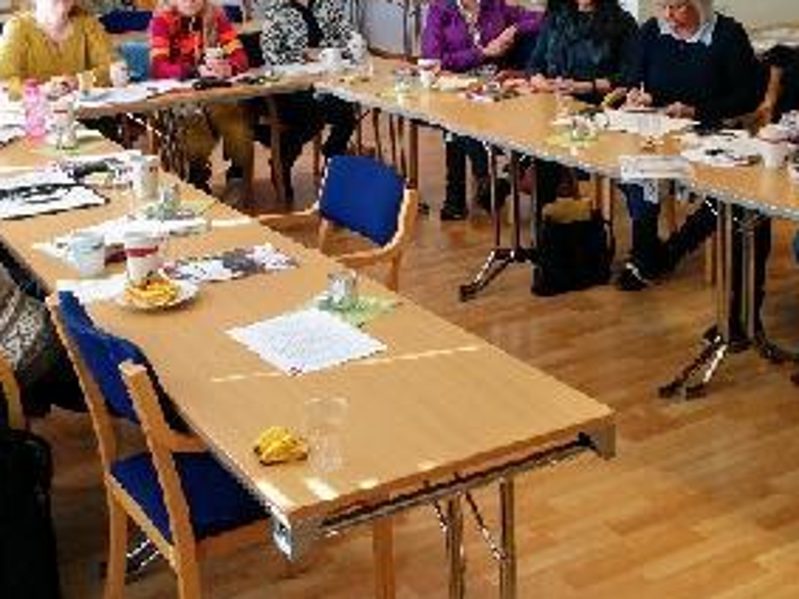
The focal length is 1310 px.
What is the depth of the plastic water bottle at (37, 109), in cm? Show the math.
Edges: (34, 81), (38, 139)
True size ≈ 21.4 cm
Size in pixels = √((38 − 34)² + (139 − 81)²) = 58 px
Depth = focal length × true size ÷ size in pixels = 1310 × 21.4 ÷ 58 = 483.3 cm
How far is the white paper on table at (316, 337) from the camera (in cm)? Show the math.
Edges: (229, 331), (385, 349)
True size ≈ 31.0 cm
Size in pixels = √((385 − 229)² + (349 − 331)²) = 157 px
Depth = focal length × true size ÷ size in pixels = 1310 × 31.0 ÷ 157 = 258.7 cm
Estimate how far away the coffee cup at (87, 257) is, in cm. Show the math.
Edges: (86, 231), (86, 278)
True size ≈ 11.1 cm
Size in pixels = 278 − 231 = 47 px
Depth = focal length × true size ÷ size in pixels = 1310 × 11.1 ÷ 47 = 309.4 cm
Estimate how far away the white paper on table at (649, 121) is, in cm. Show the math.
Edges: (605, 122), (696, 124)
True size ≈ 31.8 cm
Size in pixels = √((696 − 605)² + (124 − 122)²) = 91 px
Depth = focal length × true size ÷ size in pixels = 1310 × 31.8 ÷ 91 = 457.8 cm
